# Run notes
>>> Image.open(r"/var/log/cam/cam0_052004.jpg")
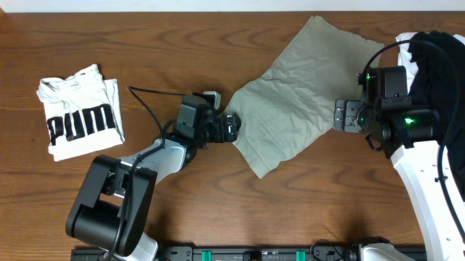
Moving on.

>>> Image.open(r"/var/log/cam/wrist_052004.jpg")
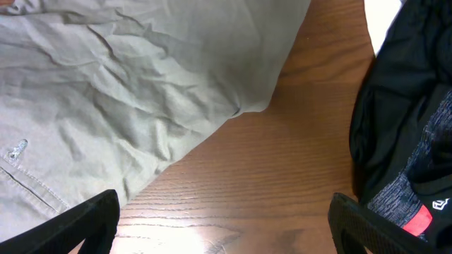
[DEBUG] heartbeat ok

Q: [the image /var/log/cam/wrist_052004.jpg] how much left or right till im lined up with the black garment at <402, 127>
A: It's 20.0 cm right.
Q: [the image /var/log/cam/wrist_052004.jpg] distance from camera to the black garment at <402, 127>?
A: Close to 25.4 cm.
